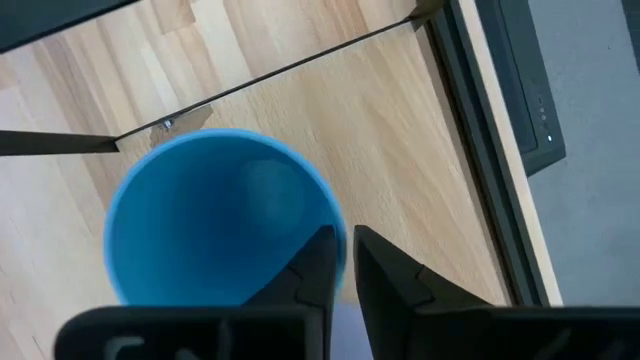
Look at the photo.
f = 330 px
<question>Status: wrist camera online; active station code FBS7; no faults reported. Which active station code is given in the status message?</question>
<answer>The active station code is FBS7.</answer>
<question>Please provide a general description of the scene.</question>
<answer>A dark gripper is positioned at the bottom of the view, beside a round blue cup. Light wood-grain surfaces lie beneath and around the cup, with dark strips along some edges. A black device and a grey surface are visible on the right.</answer>
<question>distance camera the cup at (220,225)
No need to be exact. Reply in plain English.</question>
<answer>Looks like 0.16 m.</answer>
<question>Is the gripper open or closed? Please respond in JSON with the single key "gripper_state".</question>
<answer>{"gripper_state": "closed"}</answer>
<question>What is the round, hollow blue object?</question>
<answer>A blue cup</answer>
